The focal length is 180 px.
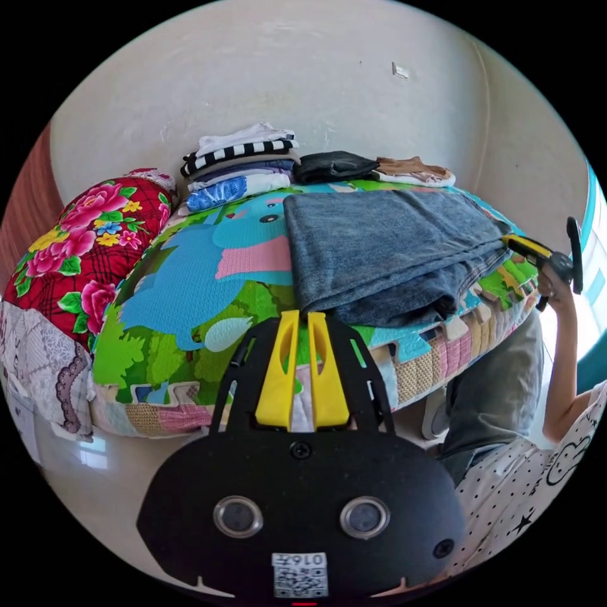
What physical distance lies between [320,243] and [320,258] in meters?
0.037

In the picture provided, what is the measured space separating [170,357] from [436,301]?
14.78 inches

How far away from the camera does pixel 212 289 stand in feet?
0.909

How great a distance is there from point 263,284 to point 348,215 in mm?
215

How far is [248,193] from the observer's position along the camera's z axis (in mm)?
574

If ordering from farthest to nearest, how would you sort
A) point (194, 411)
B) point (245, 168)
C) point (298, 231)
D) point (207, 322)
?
point (245, 168) > point (298, 231) > point (207, 322) > point (194, 411)

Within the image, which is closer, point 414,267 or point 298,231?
point 414,267

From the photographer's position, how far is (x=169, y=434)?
0.172m

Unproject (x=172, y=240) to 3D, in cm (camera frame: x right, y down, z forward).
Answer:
(-40.5, -21.2, 42.9)

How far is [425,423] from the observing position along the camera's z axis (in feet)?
2.132

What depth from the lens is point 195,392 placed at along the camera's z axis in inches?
7.32

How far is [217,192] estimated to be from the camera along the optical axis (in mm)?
528

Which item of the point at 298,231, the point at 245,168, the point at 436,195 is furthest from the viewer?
the point at 245,168

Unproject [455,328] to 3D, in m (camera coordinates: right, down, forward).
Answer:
(0.218, 0.027, 0.202)

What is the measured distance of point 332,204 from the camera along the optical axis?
1.147 ft

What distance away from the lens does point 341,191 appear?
0.551 m

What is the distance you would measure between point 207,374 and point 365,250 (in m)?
0.276

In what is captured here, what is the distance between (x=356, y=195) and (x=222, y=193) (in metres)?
0.484

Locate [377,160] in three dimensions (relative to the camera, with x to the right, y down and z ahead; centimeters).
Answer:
(42.0, -86.8, 76.4)

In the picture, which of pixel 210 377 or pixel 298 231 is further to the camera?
pixel 298 231

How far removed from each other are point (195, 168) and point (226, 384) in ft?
2.391

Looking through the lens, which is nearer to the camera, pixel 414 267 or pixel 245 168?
pixel 414 267

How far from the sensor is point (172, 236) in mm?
449
